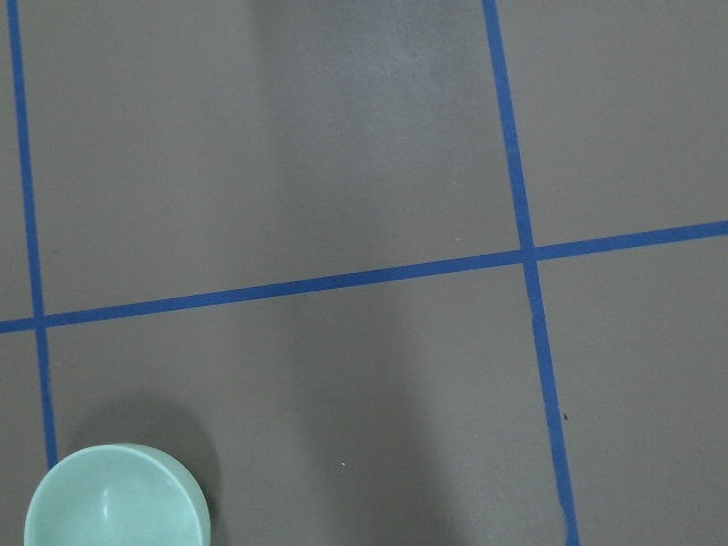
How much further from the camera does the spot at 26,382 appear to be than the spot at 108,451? 6.4 cm.
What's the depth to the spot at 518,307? 38.7 cm.
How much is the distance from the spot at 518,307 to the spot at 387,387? 11.4 cm.
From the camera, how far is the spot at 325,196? 41.1 cm.
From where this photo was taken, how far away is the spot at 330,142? 41.2 cm.
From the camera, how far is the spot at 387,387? 39.8 cm.
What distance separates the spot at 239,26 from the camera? 42.5 cm.
